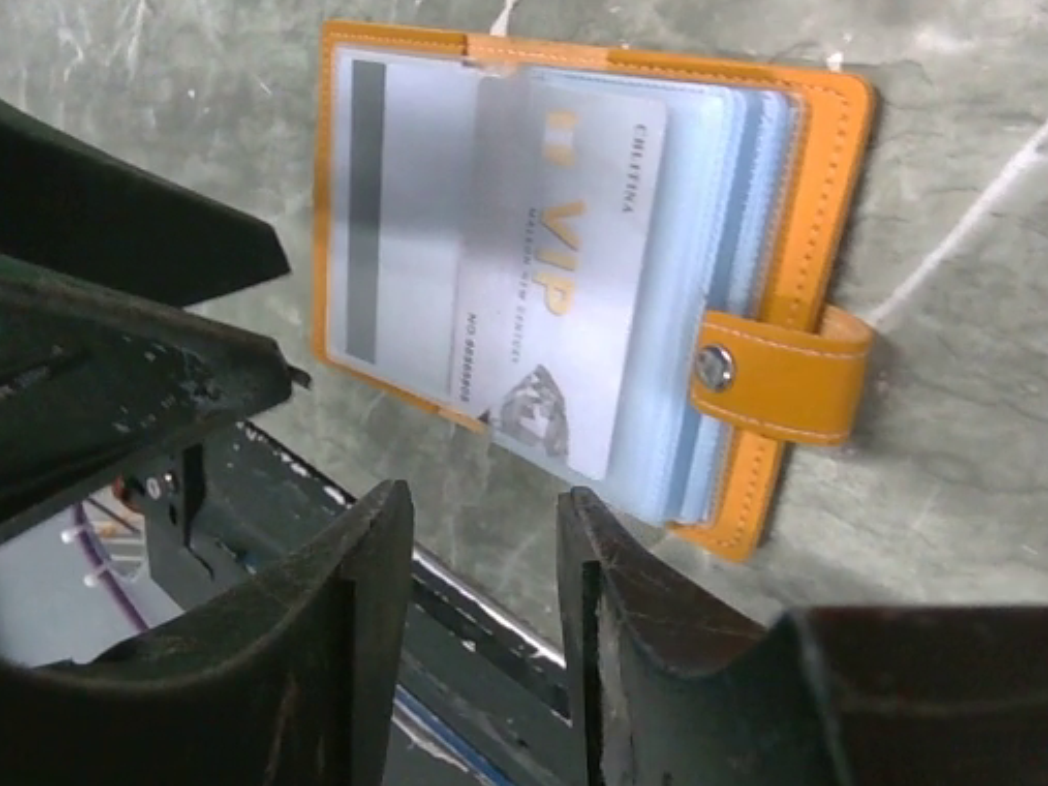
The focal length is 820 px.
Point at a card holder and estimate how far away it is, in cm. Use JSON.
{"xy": [710, 282], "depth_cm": 16.4}
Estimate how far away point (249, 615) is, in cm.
8.6
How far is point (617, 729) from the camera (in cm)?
8.2
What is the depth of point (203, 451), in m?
0.353
